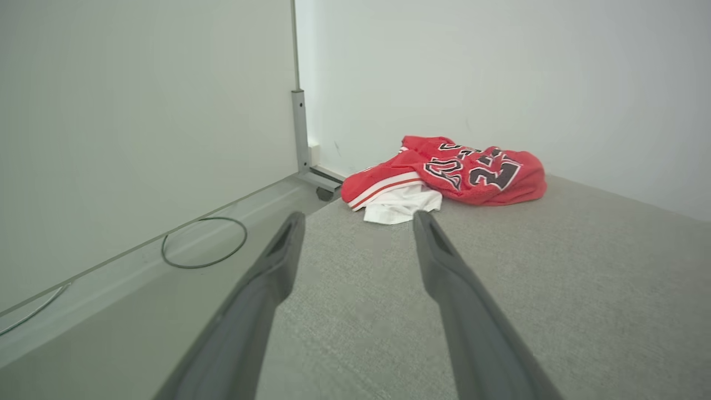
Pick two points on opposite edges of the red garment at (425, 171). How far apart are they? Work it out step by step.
Physical size ≈ 25.2 cm
Opposite edges: (355, 174), (543, 167)
Size in the image = √((543 − 355)² + (174 − 167)²) = 188 px
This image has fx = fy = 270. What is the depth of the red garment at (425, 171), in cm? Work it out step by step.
Distance = focal length × physical size ÷ size in the image = 270 × 25.2 ÷ 188 = 36.2 cm
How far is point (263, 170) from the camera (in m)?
0.860
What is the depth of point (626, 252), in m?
0.278
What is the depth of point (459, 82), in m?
0.652
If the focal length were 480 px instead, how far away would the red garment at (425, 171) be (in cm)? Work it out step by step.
Distance = focal length × physical size ÷ size in the image = 480 × 25.2 ÷ 188 = 64.3 cm
